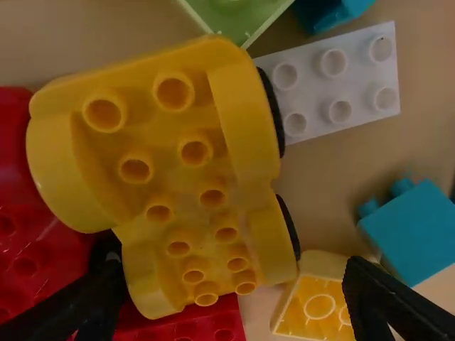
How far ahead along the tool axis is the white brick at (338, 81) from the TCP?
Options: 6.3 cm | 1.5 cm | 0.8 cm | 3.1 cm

3.1 cm

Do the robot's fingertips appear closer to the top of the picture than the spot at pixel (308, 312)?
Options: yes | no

yes

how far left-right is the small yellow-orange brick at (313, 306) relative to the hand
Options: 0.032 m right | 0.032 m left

0.032 m right

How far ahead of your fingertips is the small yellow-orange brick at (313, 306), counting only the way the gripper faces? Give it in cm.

0.8 cm.

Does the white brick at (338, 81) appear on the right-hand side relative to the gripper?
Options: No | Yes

Yes

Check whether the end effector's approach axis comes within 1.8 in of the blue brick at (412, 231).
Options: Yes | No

No

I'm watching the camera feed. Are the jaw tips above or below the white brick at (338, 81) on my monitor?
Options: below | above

below

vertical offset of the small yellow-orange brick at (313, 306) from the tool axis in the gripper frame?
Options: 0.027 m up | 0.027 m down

0.027 m down

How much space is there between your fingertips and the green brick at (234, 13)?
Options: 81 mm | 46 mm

81 mm

